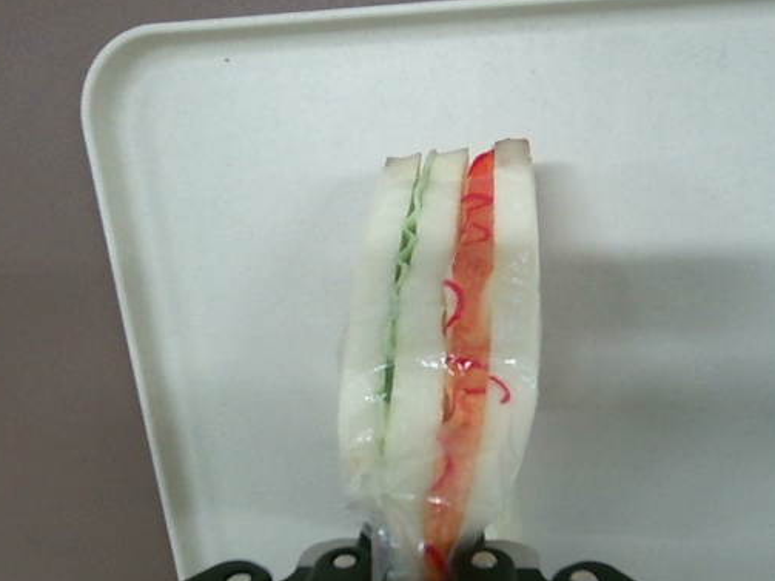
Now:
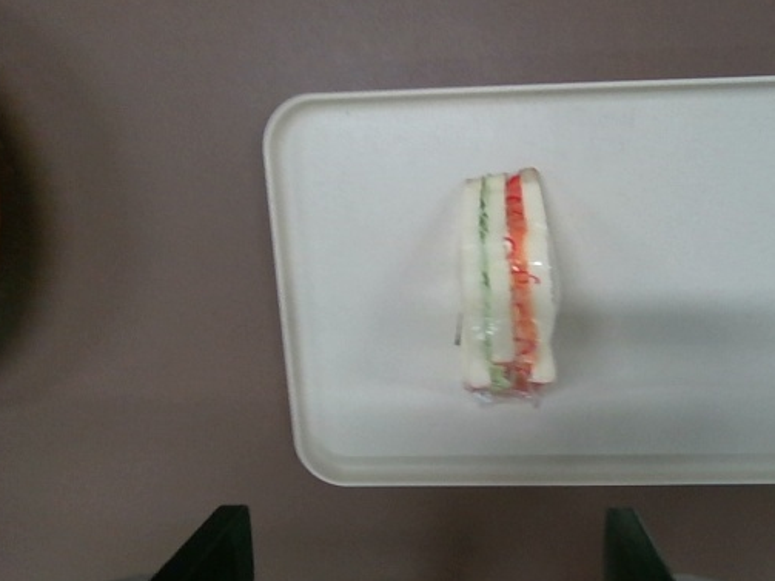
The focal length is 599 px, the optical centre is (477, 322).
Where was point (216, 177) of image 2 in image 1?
[17, 170]
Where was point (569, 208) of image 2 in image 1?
[609, 216]
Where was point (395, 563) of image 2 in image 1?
out of view
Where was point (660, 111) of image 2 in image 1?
[774, 41]
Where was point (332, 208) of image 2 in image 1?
[210, 220]
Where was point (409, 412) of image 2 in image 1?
hidden
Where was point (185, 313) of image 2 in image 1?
out of view
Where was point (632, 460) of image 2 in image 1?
out of view
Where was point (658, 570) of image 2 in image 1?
on the gripper
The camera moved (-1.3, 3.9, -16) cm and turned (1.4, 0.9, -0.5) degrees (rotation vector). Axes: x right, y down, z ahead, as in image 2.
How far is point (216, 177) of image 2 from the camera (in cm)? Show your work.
Same point in image 1: (17, 170)
Lens distortion: small
Without the rotation = (17, 170) rotated by (-1.4, -0.9, 0.5) degrees = (6, 180)
Disparity in x = 6 - 216 = -210 px
Pixels from centre = 6 - 477 = -471 px
Depth = (focal length · move right - pixels from centre · move ahead) / disparity = (599 · (-1.3) - (-471) · (-16)) / (-210) = (-778.7 - 7536) / (-210) = -8314.7 / (-210) = 39.6 cm
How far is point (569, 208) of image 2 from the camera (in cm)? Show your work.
Same point in image 1: (609, 216)
Lens distortion: small
Without the rotation = (609, 216) rotated by (-1.4, -0.9, 0.5) degrees = (600, 232)
Disparity in x = 600 - 569 = 31 px
Pixels from centre = 600 - 477 = 123 px
Depth = (focal length · move right - pixels from centre · move ahead) / disparity = (599 · (-1.3) - 123 · (-16)) / 31 = (-778.7 - (-1968)) / 31 = 1189.3 / 31 = 38.4 cm
